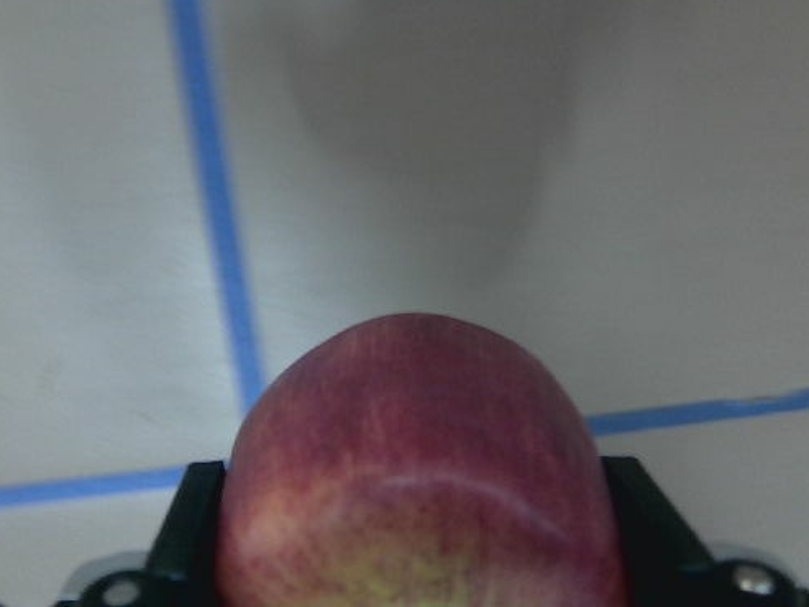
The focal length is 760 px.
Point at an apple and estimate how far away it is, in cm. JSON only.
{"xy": [417, 466], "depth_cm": 11.6}
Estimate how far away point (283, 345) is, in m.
0.269
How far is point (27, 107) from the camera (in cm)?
23.4
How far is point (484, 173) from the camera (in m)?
0.249
